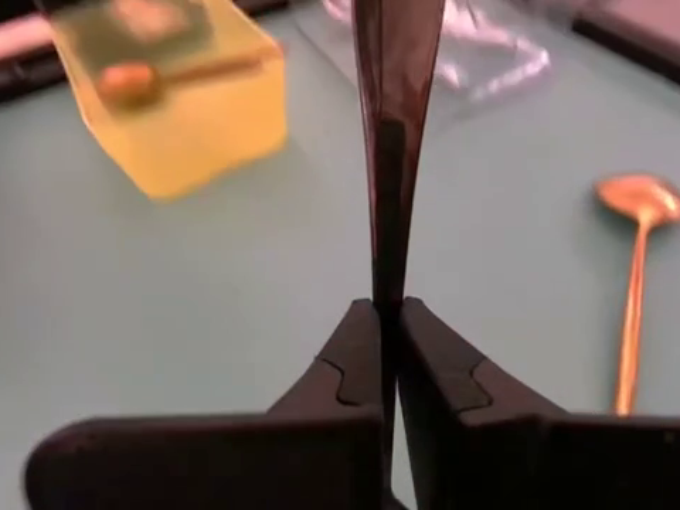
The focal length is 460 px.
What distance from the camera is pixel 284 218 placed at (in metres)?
0.296

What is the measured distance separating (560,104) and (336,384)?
0.335 meters

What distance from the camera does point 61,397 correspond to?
23.8 cm

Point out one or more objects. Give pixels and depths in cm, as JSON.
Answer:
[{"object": "gold spoon", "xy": [641, 199], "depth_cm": 25.6}]

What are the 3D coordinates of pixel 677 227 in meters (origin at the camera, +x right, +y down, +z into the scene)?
(0.190, -0.015, 0.254)

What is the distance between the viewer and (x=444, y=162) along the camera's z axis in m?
0.309

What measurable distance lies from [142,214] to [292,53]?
0.689ft

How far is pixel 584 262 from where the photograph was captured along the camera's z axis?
0.248 metres

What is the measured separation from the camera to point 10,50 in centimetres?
44.6

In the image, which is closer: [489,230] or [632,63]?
[489,230]

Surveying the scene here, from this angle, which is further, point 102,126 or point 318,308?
point 102,126

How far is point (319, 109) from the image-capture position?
1.189ft

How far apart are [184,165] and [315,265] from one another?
114mm

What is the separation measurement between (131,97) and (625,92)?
1.247 ft

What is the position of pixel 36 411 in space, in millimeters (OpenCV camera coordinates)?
(-155, 80, 234)

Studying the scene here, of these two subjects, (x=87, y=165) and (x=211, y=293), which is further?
(x=87, y=165)

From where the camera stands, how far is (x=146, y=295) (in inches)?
10.70

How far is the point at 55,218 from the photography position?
321mm
